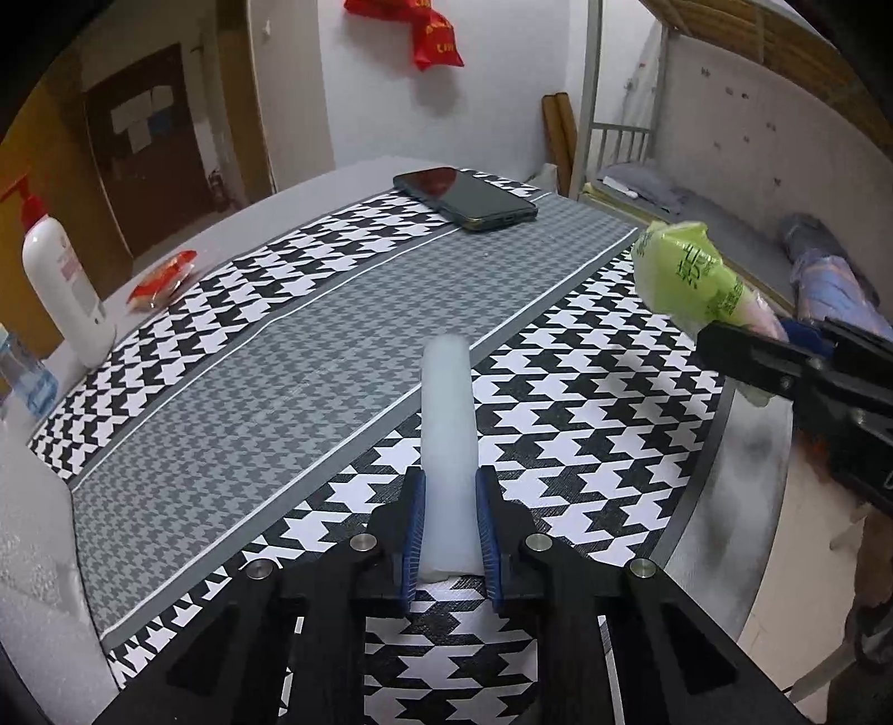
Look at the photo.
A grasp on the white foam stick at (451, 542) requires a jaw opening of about 2 centimetres.
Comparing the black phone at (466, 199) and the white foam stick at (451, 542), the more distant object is the black phone.
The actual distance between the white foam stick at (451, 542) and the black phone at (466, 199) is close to 28 centimetres.
